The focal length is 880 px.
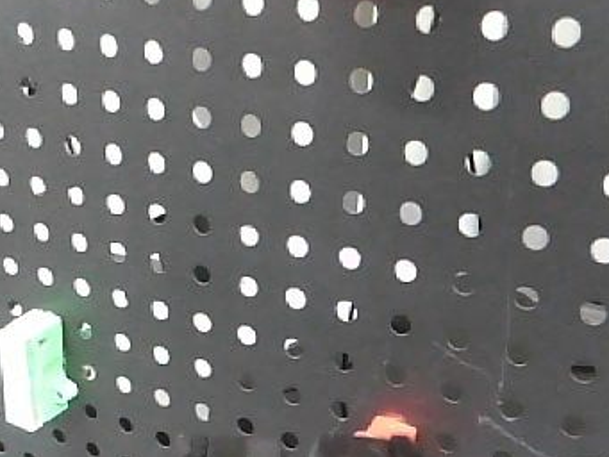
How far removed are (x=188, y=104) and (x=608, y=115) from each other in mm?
114

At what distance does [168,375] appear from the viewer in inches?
11.24

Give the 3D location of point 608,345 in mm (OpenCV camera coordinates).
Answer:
(74, 29, 215)

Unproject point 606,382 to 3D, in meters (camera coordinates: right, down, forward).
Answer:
(0.074, 0.038, 0.217)

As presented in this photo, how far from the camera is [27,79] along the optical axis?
27.8 cm

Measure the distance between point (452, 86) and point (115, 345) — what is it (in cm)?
14.5

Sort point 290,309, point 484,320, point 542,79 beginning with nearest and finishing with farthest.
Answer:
point 542,79
point 484,320
point 290,309

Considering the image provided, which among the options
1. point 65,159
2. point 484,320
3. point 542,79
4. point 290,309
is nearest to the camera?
point 542,79

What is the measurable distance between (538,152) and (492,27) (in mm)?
31

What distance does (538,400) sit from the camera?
22.7 cm

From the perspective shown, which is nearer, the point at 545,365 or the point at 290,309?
the point at 545,365

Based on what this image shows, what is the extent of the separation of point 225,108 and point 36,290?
10.6cm

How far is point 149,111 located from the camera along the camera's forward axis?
0.849 ft

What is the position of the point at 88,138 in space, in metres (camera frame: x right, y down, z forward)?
(-0.066, -0.028, 0.273)

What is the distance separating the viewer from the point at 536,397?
227 millimetres

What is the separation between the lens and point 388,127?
0.739 ft

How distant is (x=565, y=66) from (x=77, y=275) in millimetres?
170

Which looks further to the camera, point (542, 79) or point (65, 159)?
point (65, 159)

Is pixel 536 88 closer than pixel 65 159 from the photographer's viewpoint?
Yes

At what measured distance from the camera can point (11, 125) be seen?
0.286m

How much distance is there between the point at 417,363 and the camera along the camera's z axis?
0.788 ft

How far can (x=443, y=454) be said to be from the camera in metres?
0.244

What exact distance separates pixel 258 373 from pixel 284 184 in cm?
6.2
